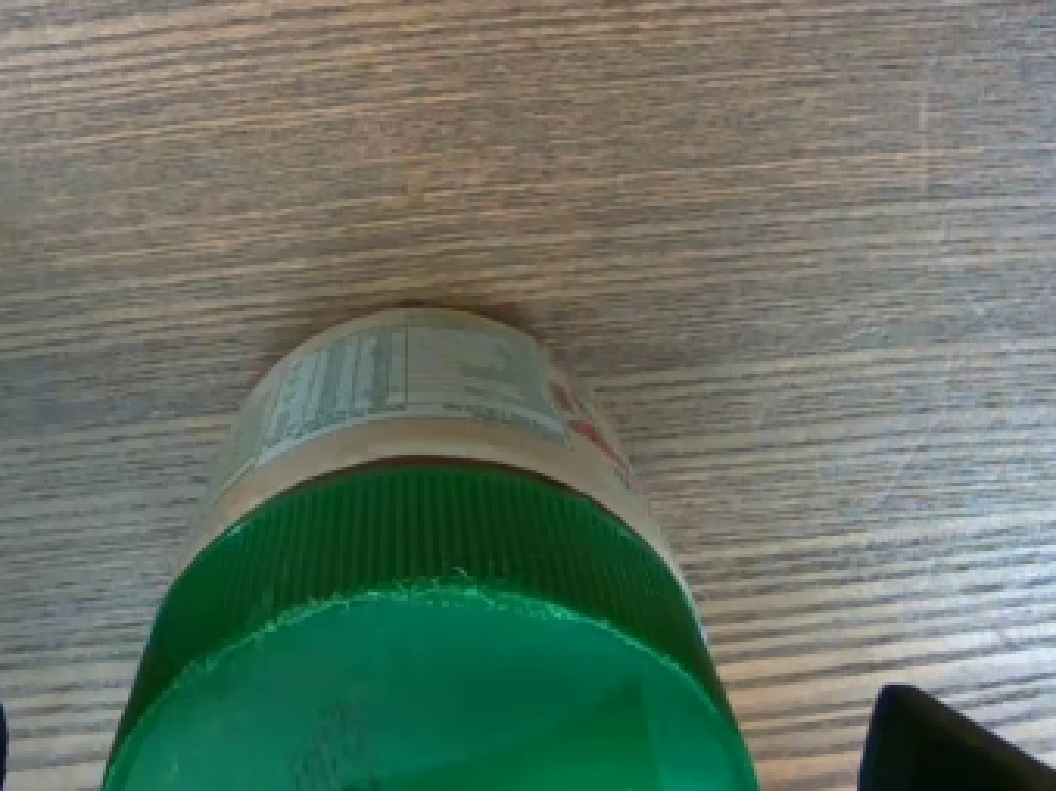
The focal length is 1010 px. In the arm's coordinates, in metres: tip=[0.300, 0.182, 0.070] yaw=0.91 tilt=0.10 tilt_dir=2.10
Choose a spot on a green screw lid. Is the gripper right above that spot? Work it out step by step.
Green screw lid: pixel (418, 711)
Spot straight below the gripper: (429, 733)
Gap right in the picture ~ -0.001 m
Gap up in the picture ~ 0.004 m
Picture right, in the arm's axes = (cos(yaw), sin(yaw)) = (cos(0.91), sin(0.91)) = (0.614, 0.790)
Picture up, in the arm's axes = (-sin(yaw), cos(yaw)) = (-0.790, 0.614)
Move = gap right * picture right + gap up * picture up = -0.001 * (0.614, 0.790) + 0.004 * (-0.790, 0.614) = (-0.004, 0.002) m
New position = tip + move = (0.300, 0.182) + (-0.004, 0.002) = (0.296, 0.184) m
Length of the move = sqrt((-0.004)**2 + 0.002**2) = 0.004 m
Lined up (within 0.02 m)? 0.004 < 0.02, so yes
